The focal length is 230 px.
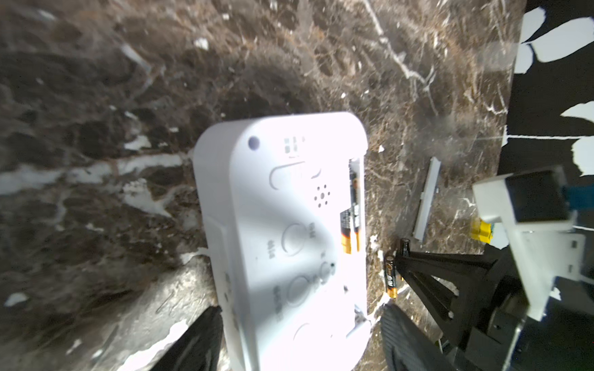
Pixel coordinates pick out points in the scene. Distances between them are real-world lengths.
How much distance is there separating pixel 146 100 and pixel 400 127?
0.208 m

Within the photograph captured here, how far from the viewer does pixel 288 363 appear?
0.099 meters

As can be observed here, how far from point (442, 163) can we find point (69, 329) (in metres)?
0.364

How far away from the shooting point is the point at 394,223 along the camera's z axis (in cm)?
24.0

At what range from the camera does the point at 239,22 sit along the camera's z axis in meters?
0.115

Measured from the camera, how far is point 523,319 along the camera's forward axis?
14.7 cm

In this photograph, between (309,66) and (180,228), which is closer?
(180,228)

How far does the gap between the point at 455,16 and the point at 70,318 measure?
0.411 m

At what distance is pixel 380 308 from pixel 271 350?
0.189 meters

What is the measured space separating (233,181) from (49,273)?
0.077 meters

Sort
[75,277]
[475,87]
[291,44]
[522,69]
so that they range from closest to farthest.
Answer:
[75,277] < [291,44] < [475,87] < [522,69]

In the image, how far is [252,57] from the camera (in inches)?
4.80

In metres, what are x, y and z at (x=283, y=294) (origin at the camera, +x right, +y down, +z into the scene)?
(-0.006, 0.041, 0.093)

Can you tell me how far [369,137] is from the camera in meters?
0.195

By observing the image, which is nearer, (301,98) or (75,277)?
(75,277)

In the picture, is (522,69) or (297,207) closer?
(297,207)

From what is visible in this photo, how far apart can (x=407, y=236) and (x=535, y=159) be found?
0.482 meters

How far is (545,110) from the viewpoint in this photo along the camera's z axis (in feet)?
1.639

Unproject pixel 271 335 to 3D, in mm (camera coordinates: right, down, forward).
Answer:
(-10, 56, 91)

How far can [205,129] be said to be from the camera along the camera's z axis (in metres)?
0.111

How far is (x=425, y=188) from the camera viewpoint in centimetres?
27.4

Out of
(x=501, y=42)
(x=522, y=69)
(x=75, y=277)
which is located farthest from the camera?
(x=522, y=69)

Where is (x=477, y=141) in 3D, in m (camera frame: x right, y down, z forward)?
(0.305, -0.069, 0.385)
